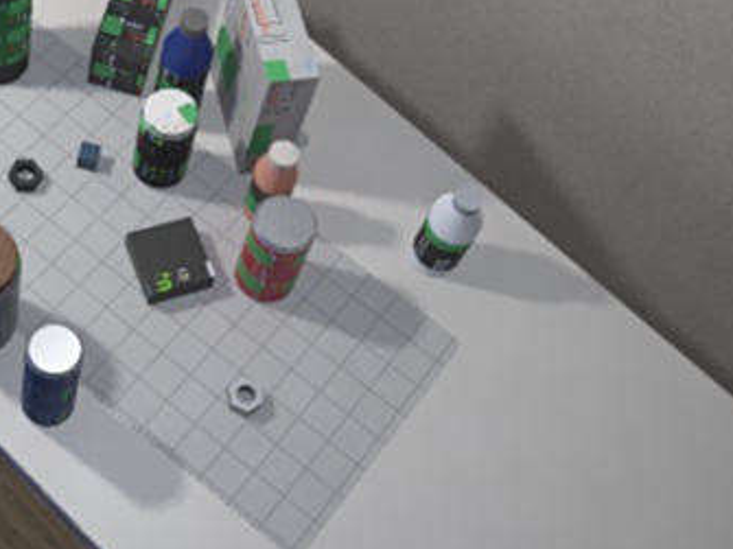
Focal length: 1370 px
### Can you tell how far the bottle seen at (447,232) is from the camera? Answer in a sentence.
In this image, the depth of the bottle seen at (447,232) is roughly 1.4 m.

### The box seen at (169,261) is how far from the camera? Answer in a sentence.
The camera sees the box seen at (169,261) at a depth of 1.4 m.

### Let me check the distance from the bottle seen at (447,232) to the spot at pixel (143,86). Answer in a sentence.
The estimated distance from the spot at pixel (143,86) to the bottle seen at (447,232) is 0.4 m.

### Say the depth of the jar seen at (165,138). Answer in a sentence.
Along the camera's viewing axis, the jar seen at (165,138) is 1.4 m out.

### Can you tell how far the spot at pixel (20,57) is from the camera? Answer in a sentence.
Looking through the camera, the spot at pixel (20,57) is about 1.5 m away.

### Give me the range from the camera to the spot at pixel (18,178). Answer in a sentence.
The spot at pixel (18,178) has a depth from the camera of 1.4 m.

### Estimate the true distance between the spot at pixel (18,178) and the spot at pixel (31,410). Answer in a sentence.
The straight-line distance between the spot at pixel (18,178) and the spot at pixel (31,410) is 0.3 m.

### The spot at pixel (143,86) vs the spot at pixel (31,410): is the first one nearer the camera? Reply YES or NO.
NO.

